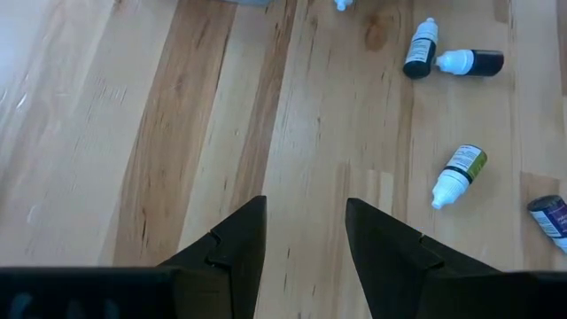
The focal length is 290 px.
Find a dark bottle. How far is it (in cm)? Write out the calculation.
Position in the image: (423, 40)
Edges: (413, 79), (432, 19)
Span in the image = √((432 - 413)² + (79 - 19)²) = 63 px
Real span ≈ 4.8 cm
Depth = focal length · real span / span in the image = 290 · 4.8 / 63 = 22.1 cm
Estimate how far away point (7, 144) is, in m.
0.180
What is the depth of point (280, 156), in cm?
19.4
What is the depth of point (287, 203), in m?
0.187
